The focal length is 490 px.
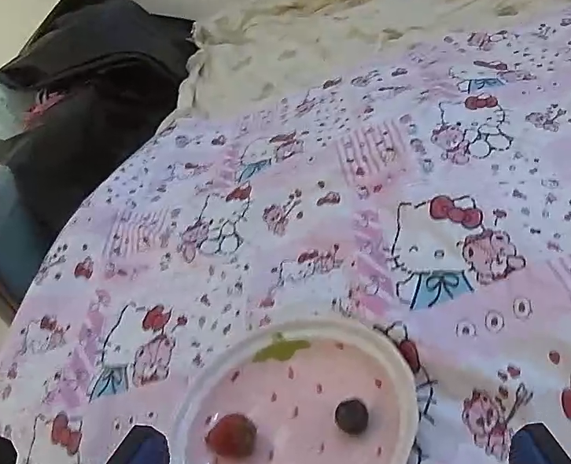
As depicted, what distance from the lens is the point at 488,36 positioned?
74.8cm

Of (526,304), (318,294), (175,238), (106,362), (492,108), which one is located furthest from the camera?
(175,238)

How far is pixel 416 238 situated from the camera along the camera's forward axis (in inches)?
16.76

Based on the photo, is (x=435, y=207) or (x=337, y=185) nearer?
(x=435, y=207)

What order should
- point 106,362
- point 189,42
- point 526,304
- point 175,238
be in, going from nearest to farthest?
point 526,304, point 106,362, point 175,238, point 189,42

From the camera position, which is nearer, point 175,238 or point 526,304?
point 526,304

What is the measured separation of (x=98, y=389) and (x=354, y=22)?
3.310 ft

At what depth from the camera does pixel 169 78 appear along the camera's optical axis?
120.9cm

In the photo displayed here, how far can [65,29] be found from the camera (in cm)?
120.4

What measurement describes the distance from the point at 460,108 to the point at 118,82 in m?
0.924

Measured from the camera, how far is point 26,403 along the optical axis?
0.453 meters

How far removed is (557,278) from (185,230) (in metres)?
0.448

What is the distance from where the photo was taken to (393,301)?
371 mm

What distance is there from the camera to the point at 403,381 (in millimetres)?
315

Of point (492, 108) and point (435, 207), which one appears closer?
point (435, 207)

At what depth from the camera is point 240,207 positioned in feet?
1.999

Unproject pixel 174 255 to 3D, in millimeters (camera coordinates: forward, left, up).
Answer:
(577, 135, -26)

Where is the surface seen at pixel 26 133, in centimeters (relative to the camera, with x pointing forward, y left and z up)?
(80.1, 48.3, 19.6)

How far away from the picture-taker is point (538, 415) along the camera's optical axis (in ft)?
0.847

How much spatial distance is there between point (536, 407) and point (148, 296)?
423 mm

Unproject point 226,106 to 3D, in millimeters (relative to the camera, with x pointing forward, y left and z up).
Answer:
(998, 127, 265)

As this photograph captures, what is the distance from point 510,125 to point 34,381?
60.3 centimetres

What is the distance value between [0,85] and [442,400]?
1.291 m
